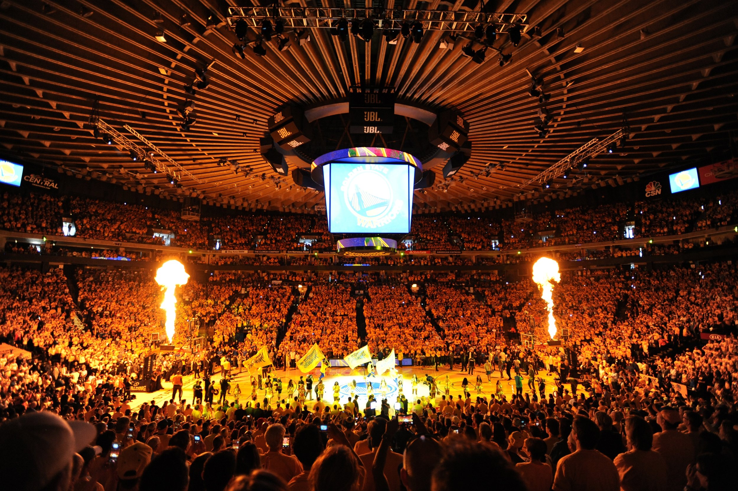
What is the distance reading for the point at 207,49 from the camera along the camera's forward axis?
11438 millimetres

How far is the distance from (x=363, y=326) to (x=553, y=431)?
25.9m

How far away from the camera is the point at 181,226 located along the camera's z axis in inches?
1368

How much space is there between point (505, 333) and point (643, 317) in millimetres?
9746

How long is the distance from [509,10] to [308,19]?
5120 millimetres

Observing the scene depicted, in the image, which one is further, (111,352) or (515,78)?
(111,352)

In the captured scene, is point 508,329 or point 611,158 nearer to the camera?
point 611,158

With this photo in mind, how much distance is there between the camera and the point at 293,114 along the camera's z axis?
14.4 m

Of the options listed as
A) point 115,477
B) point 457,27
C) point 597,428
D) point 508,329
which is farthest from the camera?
point 508,329

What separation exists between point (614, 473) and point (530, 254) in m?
35.1

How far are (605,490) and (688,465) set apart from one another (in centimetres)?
201

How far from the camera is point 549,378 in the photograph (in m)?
23.5

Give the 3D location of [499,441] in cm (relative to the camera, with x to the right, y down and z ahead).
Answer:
(187, 282, 568)

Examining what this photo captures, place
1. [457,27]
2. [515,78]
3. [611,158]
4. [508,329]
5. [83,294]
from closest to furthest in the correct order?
[457,27], [515,78], [611,158], [83,294], [508,329]

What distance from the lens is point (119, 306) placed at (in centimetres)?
2741

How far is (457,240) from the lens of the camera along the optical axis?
3878cm

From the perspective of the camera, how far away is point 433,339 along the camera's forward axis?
29.0 metres

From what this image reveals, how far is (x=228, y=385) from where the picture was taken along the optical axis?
18.6 meters

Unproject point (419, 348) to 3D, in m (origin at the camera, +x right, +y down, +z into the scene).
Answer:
(3.54, 7.22, 27.81)

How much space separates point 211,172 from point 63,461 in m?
22.8

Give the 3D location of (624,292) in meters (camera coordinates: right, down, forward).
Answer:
(18.54, 3.41, 28.66)

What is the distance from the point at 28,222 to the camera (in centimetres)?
2503
